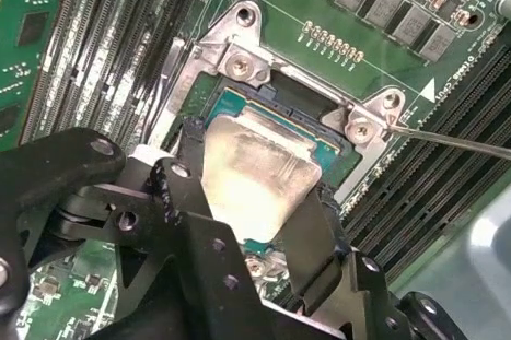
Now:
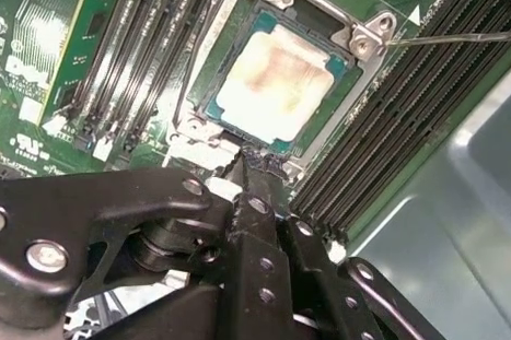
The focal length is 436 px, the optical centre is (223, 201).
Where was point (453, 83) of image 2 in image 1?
[476, 169]
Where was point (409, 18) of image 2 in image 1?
[421, 93]
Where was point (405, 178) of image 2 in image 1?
[414, 272]
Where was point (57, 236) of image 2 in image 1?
on the gripper
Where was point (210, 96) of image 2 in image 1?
hidden
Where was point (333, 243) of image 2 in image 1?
out of view
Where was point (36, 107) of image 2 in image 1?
out of view
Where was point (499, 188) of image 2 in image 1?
out of view
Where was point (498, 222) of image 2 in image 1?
out of view
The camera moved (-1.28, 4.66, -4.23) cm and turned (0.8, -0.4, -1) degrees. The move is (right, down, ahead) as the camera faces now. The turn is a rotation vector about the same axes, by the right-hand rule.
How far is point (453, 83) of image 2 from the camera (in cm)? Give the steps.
In image 1: (476, 169)
Lens distortion: small
Corrected for the turn = (476, 169) rotated by (-0.8, 0.4, 1) degrees = (480, 179)
Disparity in y = 179 - 83 = 96 px
Pixels from centre = 179 - 201 = -22 px
Depth = (focal length × move down - pixels from centre × move ahead) / disparity = (436 × 4.66 - (-22) × (-4.23)) / 96 = (2031.76 - 93.06) / 96 = 1938.7 / 96 = 20.2 cm
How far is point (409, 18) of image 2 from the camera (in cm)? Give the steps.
In image 1: (421, 93)
Lens distortion: small
Corrected for the turn = (421, 93) rotated by (-0.8, 0.4, 1) degrees = (426, 103)
Disparity in y = 103 - 18 = 85 px
Pixels from centre = 103 - 201 = -98 px
Depth = (focal length × move down - pixels from centre × move ahead) / disparity = (436 × 4.66 - (-98) × (-4.23)) / 85 = (2031.76 - 414.54) / 85 = 1617.22 / 85 = 19.0 cm
